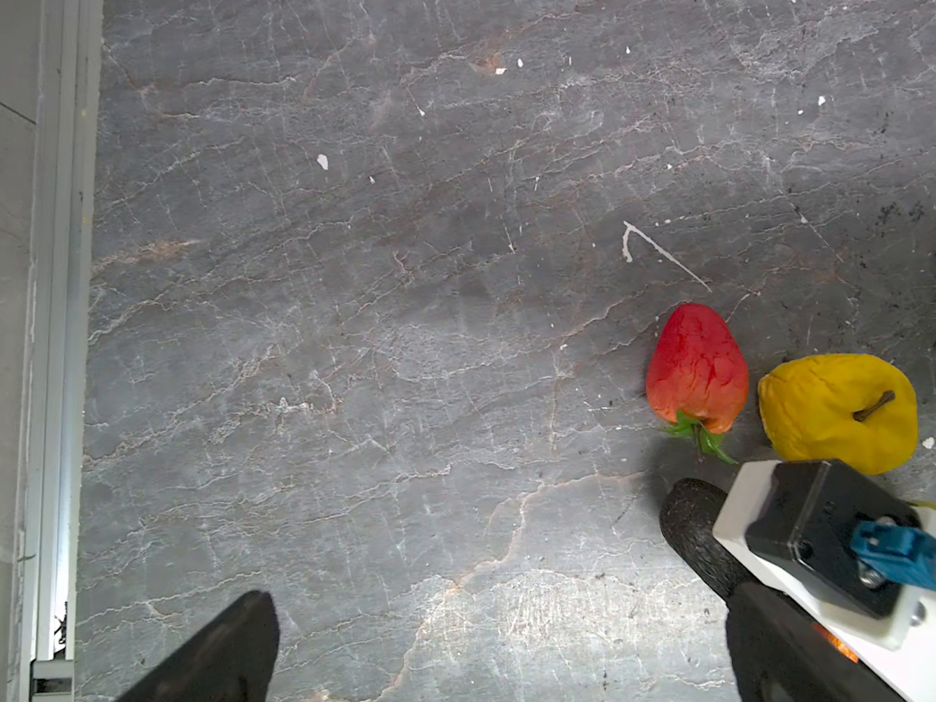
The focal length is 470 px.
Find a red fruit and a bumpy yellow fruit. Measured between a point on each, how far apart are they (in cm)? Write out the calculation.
Red fruit: pixel (698, 368), depth ~ 25.4 cm
Bumpy yellow fruit: pixel (834, 414), depth ~ 23.8 cm
Difference across the image ~ 6.6 cm
Depth difference = 25.4 - 23.8 = 1.6 cm
Straight-line distance = sqrt(difference across the image**2 + depth difference**2) = sqrt(6.6**2 + 1.6**2) = 6.8 cm
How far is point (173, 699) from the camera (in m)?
0.067
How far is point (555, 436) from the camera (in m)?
0.293
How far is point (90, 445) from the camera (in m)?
0.293
